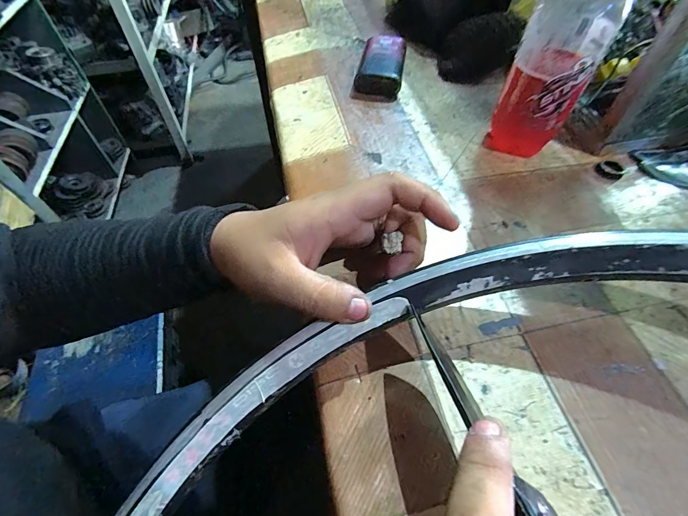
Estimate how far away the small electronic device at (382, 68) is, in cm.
37.9
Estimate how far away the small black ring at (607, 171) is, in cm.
29.6
